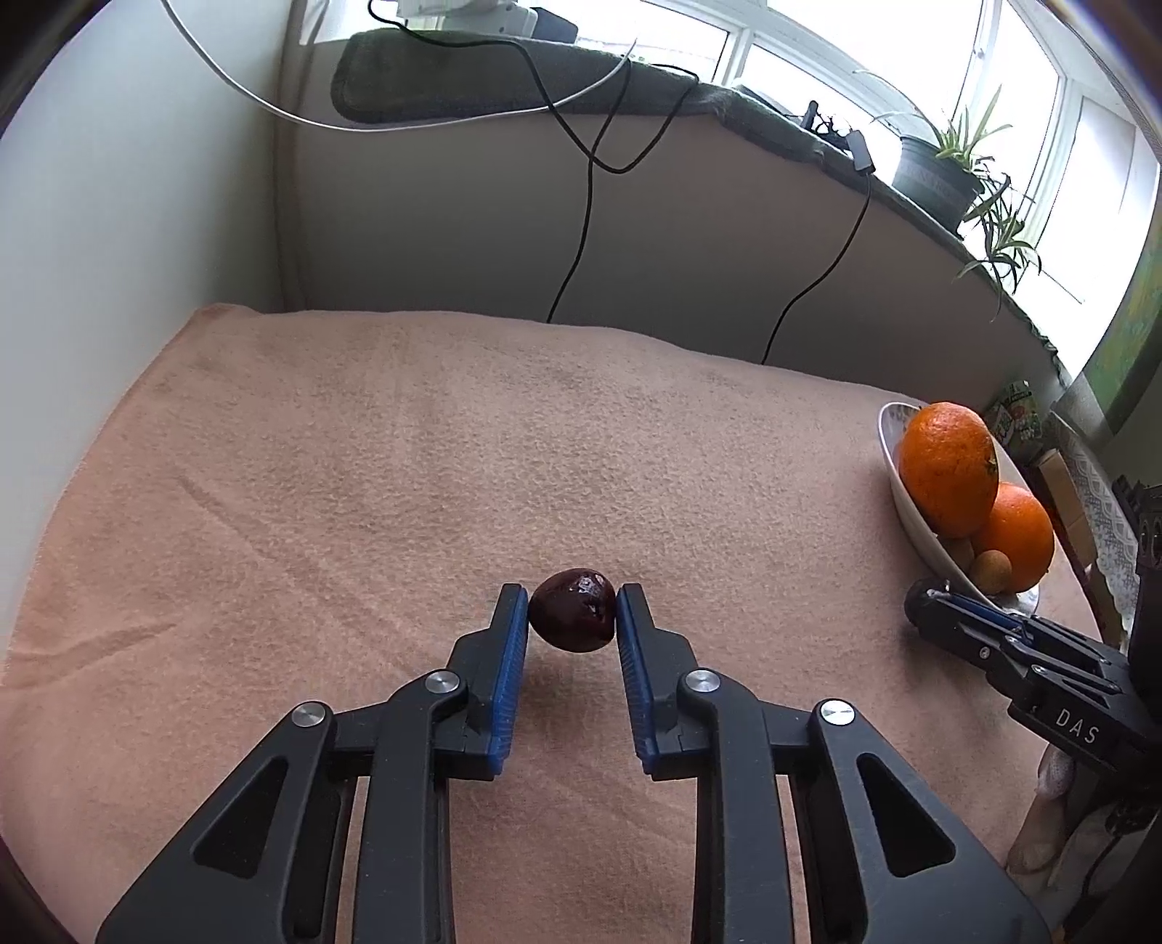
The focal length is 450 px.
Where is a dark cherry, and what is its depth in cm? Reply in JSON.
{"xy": [572, 608], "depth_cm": 11.4}
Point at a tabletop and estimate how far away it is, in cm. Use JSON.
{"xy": [364, 451], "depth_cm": 16.4}
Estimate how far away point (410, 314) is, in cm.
23.7
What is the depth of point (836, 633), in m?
0.157
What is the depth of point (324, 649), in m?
0.111
